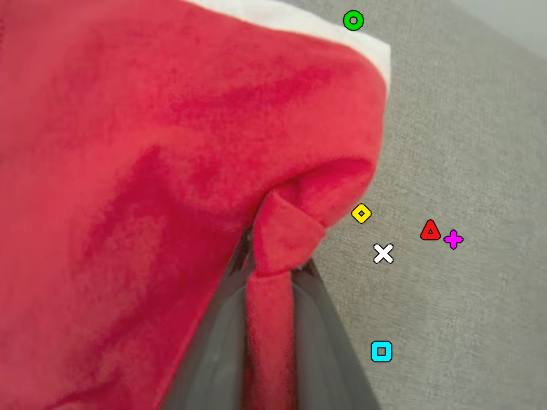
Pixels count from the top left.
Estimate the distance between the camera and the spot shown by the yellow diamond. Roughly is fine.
Maybe 17 centimetres.
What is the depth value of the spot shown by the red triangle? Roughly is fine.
18 centimetres, roughly.
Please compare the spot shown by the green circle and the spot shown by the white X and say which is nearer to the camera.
The nearer one is the spot shown by the white X.
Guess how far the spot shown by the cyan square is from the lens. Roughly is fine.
It's 16 centimetres away.
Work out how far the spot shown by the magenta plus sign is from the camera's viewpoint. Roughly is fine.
Looks like 18 centimetres.
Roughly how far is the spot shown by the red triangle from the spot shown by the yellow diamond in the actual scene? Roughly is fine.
I get 5 centimetres.
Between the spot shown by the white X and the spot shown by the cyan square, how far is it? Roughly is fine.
roughly 5 centimetres
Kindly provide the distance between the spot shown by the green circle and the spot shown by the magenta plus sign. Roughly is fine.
17 centimetres or so.
